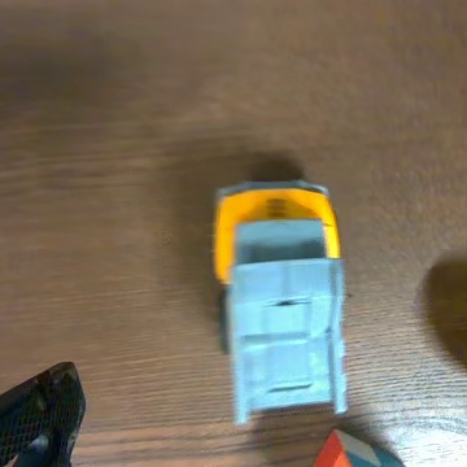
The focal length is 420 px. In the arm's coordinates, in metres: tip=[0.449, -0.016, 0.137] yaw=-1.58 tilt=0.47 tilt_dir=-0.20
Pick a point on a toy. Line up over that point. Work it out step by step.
Toy: at (279, 271)
Where the gripper would land: (265, 323)
Error right in the image ≈ 0.005 m
Error up in the image ≈ 0.022 m
Image right, in the arm's axes = (cos(yaw), sin(yaw)) = (cos(-1.58), sin(-1.58)) = (-0.009, -1.000)
Image up, in the arm's axes = (-sin(yaw), cos(yaw)) = (1.000, -0.009)
Move = error right * image right + error up * image up = 0.005 * (-0.009, -1.000) + 0.022 * (1.000, -0.009) = (0.022, -0.005) m
New position = tip + move = (0.449, -0.016) + (0.022, -0.005) = (0.471, -0.021) m
Distance to move = sqrt(0.022^2 + (-0.005)^2) = 0.023 m
Already lined up (within 0.02 m)? 0.023 >= 0.02, so no
